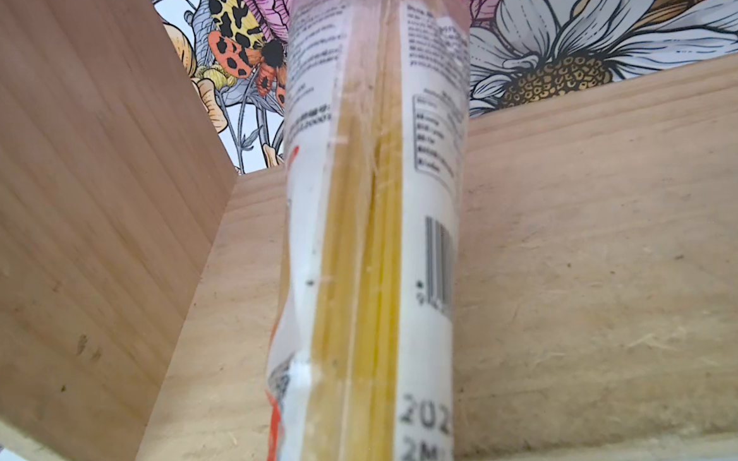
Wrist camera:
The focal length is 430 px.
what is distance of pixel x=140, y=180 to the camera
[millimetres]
196 mm.
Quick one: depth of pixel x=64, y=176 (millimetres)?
155 mm.
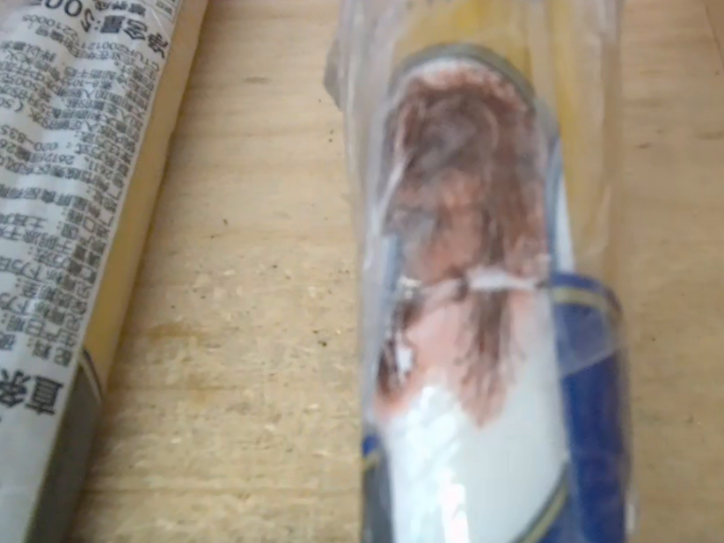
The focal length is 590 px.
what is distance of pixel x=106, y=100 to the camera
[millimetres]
174 mm.
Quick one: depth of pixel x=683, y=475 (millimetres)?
106 mm.
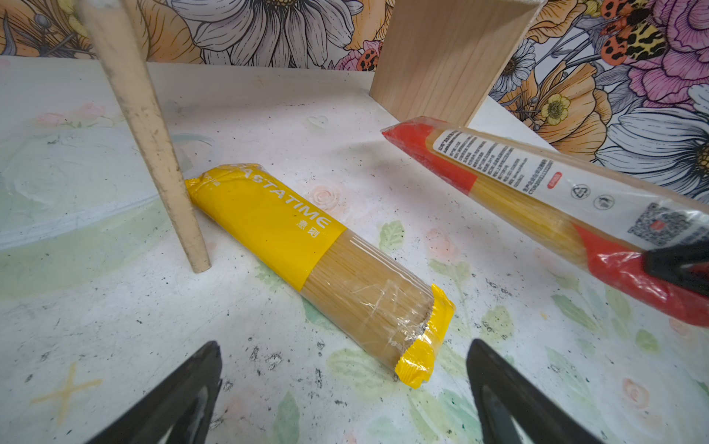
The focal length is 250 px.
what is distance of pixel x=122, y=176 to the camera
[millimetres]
250 mm.
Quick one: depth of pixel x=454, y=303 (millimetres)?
267 mm.
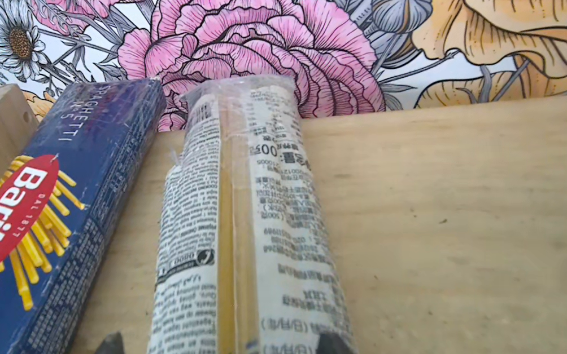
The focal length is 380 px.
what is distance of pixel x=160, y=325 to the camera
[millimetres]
131 mm.
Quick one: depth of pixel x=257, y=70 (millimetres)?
437 mm.
